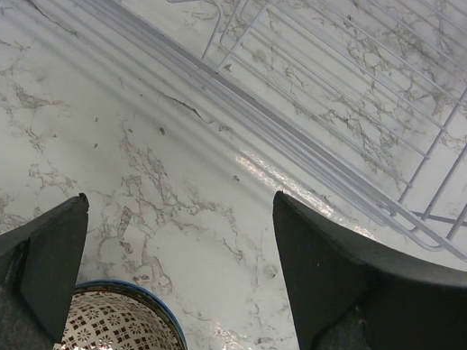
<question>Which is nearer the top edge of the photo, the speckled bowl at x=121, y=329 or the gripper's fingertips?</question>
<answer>The gripper's fingertips are nearer the top of the photo than the speckled bowl at x=121, y=329.</answer>
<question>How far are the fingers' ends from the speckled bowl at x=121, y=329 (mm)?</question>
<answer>The distance from the fingertips to the speckled bowl at x=121, y=329 is 159 mm.</answer>
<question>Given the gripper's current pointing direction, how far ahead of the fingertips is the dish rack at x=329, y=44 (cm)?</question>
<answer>Along the gripper's pointing direction, the dish rack at x=329, y=44 lies ahead of the fingertips by 21.5 cm.</answer>
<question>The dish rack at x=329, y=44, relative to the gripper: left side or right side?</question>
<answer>From the hand's current position, the dish rack at x=329, y=44 is to the right.</answer>
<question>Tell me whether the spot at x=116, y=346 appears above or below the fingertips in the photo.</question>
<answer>The spot at x=116, y=346 appears below the fingertips in the photo.</answer>
